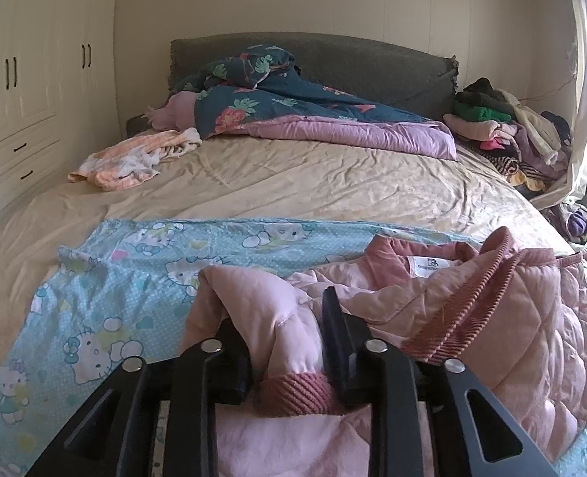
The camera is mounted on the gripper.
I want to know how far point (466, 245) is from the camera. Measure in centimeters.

Approximately 39.5 centimeters

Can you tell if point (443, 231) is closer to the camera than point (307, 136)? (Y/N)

Y

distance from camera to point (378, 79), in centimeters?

Approximately 147.8 centimeters

